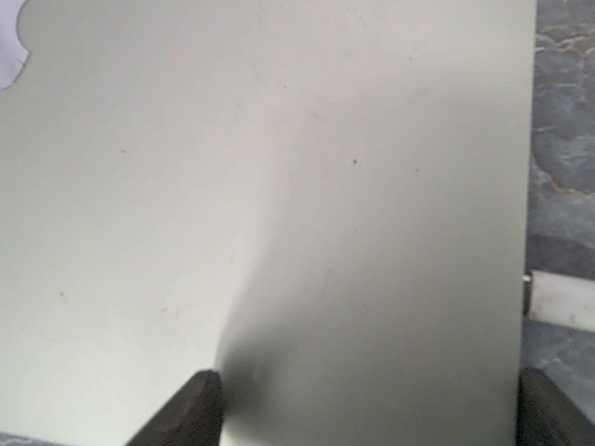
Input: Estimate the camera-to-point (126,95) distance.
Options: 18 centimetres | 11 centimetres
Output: 11 centimetres
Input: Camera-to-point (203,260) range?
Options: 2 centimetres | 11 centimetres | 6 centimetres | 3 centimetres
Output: 11 centimetres
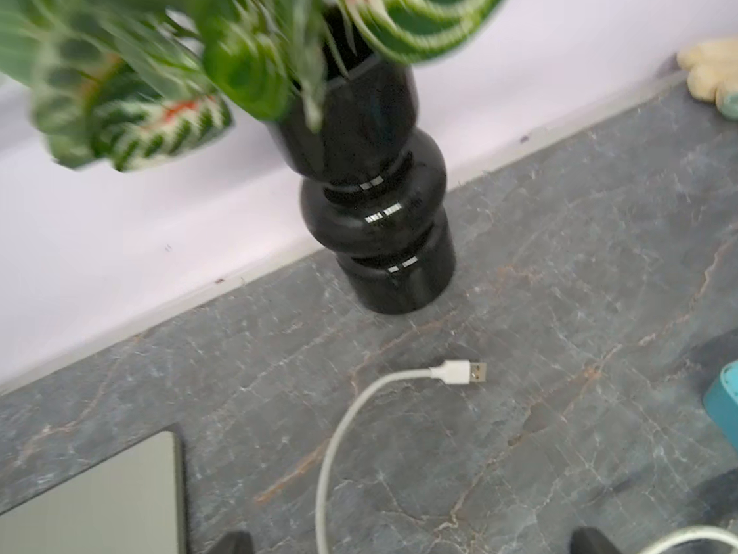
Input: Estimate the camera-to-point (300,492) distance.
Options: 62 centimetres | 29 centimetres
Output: 29 centimetres
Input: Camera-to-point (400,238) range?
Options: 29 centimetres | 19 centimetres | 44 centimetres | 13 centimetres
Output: 29 centimetres
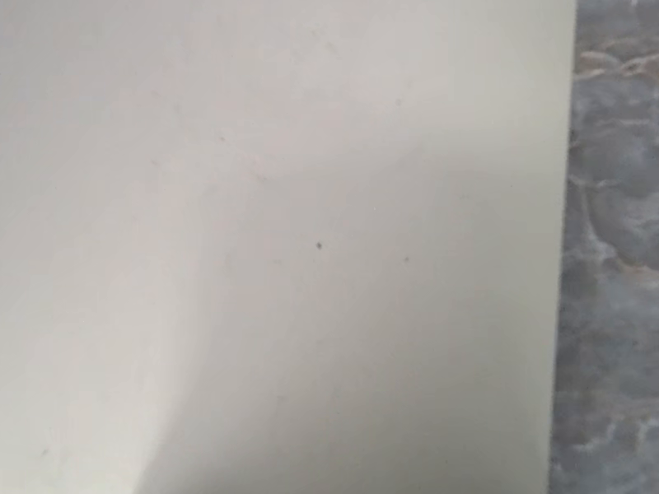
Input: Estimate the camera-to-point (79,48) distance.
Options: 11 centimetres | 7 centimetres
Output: 11 centimetres
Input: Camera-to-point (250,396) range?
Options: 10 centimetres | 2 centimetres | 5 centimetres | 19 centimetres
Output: 10 centimetres
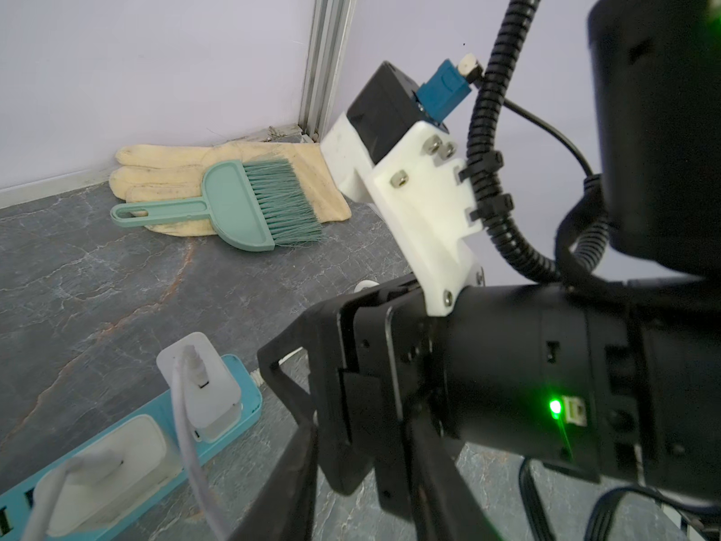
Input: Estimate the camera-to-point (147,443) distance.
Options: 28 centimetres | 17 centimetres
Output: 17 centimetres
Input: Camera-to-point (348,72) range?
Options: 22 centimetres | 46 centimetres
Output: 46 centimetres
